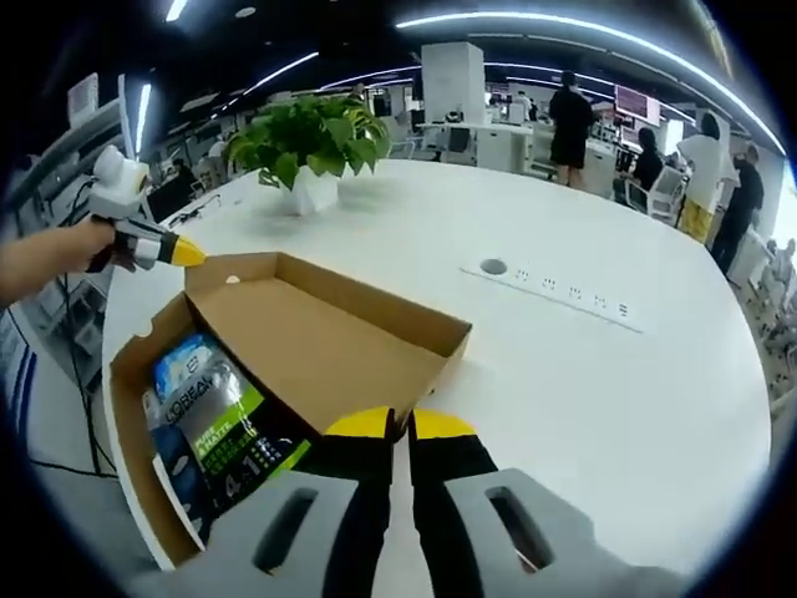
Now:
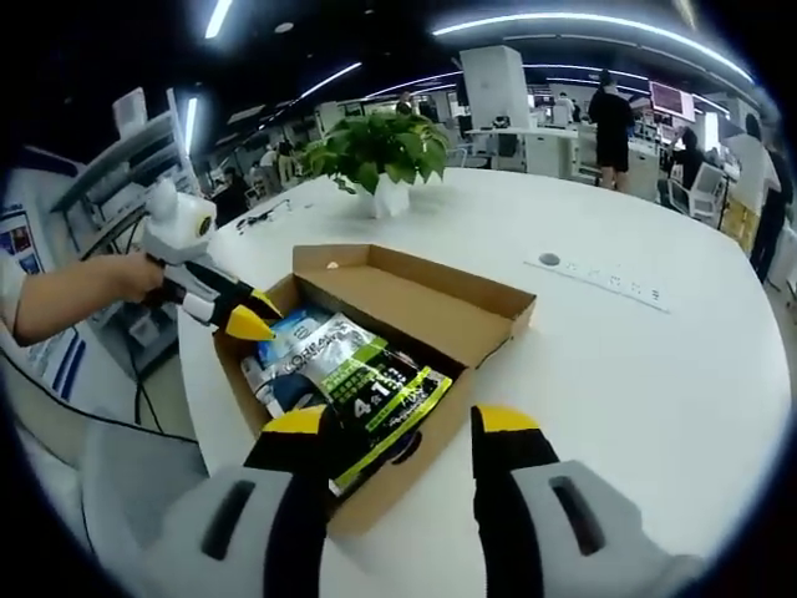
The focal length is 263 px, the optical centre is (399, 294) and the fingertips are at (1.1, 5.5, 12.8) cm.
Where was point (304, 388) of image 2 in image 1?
[182, 447]
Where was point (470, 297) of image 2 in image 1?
[393, 326]
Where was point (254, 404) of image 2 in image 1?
[140, 457]
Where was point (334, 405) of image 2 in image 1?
[206, 477]
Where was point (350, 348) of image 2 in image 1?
[224, 400]
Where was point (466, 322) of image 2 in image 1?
[386, 360]
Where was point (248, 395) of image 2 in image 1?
[138, 444]
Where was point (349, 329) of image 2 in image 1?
[226, 373]
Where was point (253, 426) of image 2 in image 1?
[137, 488]
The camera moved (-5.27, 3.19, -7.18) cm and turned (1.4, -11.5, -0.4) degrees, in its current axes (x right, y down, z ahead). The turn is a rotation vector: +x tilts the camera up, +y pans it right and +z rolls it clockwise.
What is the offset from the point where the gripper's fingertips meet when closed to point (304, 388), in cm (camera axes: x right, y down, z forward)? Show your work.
Match in image 1: (182, 447)
Lens distortion: too large to triangulate
Estimated depth ~ 22.0 cm
Right of the camera ~ -8.8 cm
Down from the camera ~ 8.7 cm
From the fingertips = (right, down, depth) - fingertips = (-8.8, 8.7, 22.0) - (1.1, 5.5, 12.8) = (-9.9, 3.2, 9.2) cm
If I closed now, would that point be between the fingertips? no
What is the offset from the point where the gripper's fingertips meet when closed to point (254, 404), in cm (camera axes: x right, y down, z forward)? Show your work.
Match in image 1: (140, 457)
Lens distortion: too large to triangulate
Estimated depth ~ 23.8 cm
Right of the camera ~ -15.9 cm
Down from the camera ~ 12.1 cm
From the fingertips = (right, down, depth) - fingertips = (-15.9, 12.1, 23.8) - (1.1, 5.5, 12.8) = (-17.0, 6.6, 11.0) cm
If I closed now, would that point be between the fingertips? no
